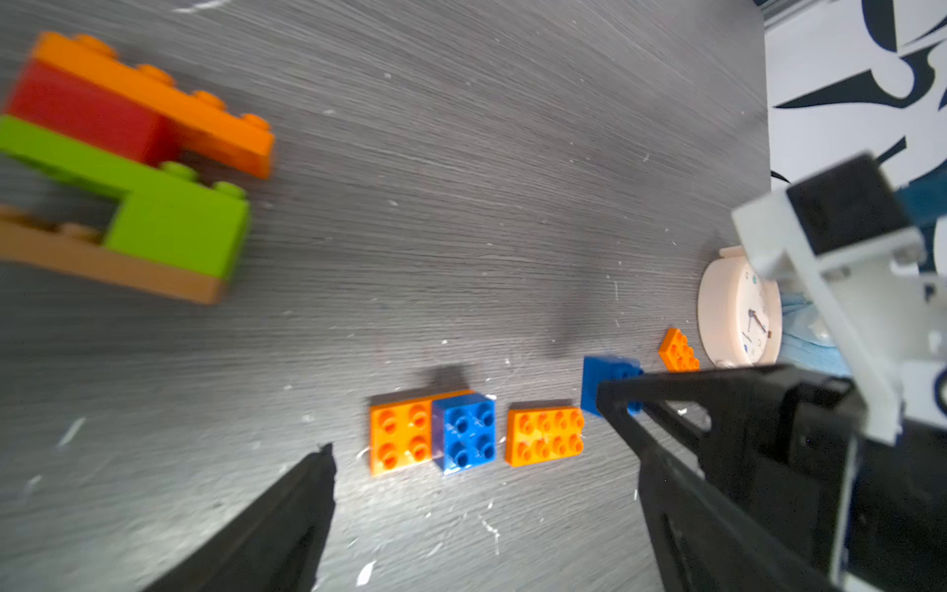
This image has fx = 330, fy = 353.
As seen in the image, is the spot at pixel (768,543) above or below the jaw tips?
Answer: Below.
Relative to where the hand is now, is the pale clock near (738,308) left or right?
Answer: Right.
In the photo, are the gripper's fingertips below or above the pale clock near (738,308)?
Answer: Below.
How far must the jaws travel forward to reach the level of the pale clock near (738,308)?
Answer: 0.236m.
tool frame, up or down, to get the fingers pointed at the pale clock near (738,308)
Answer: Down.
